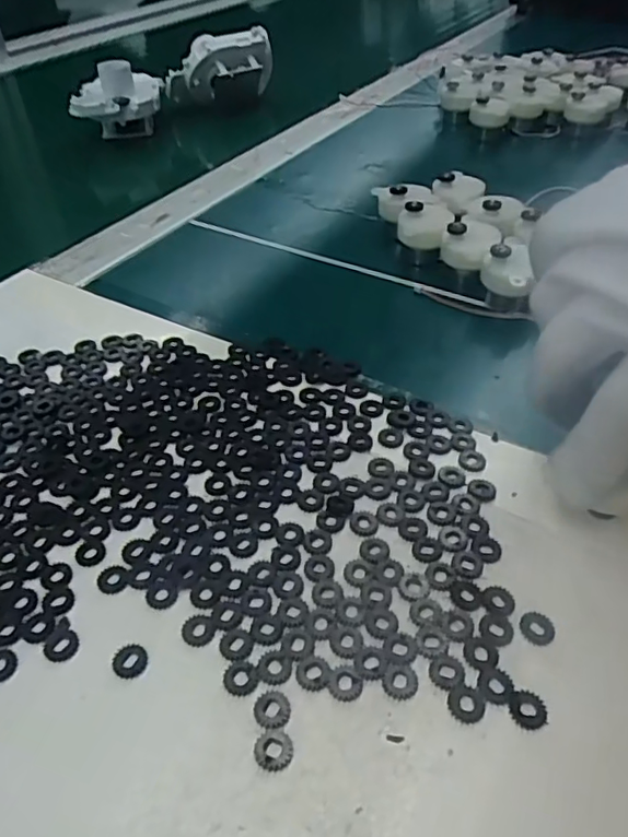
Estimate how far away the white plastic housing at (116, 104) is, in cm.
53.8
